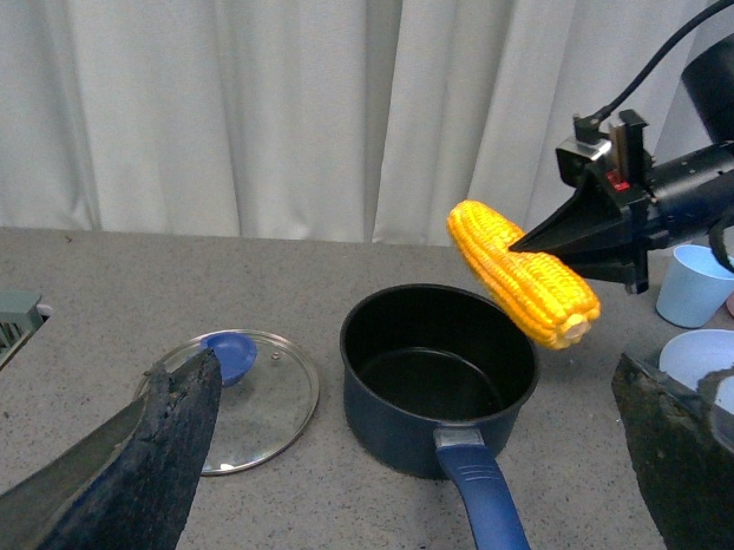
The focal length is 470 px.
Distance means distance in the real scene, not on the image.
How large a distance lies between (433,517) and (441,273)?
0.351 meters

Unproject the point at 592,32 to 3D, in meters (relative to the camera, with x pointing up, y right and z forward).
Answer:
(0.292, 0.272, 0.562)

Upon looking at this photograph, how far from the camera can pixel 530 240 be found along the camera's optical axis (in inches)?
12.86

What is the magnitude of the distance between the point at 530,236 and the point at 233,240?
481mm

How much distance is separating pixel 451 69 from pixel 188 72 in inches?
12.65

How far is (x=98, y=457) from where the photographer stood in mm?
67

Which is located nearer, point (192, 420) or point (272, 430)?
point (192, 420)

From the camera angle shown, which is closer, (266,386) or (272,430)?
(272,430)

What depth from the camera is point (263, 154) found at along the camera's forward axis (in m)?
0.641

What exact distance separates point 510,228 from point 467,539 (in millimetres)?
232

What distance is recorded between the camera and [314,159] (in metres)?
0.628

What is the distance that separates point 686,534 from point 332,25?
1.876 feet

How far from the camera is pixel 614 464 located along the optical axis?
1.332 ft

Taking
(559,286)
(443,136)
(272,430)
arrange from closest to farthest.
(559,286), (272,430), (443,136)

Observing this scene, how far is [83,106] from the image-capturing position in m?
0.596

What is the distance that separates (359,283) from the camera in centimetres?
61.7

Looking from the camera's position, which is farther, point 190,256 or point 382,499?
point 190,256

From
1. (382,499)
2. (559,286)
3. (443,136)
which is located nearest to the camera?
(559,286)

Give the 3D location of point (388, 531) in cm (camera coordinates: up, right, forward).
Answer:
(-19.0, 1.6, 34.5)

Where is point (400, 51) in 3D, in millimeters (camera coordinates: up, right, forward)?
(259, 39, 545)

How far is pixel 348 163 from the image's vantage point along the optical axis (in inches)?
24.84

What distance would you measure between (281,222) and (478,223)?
15.95 inches

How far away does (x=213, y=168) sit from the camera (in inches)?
25.19
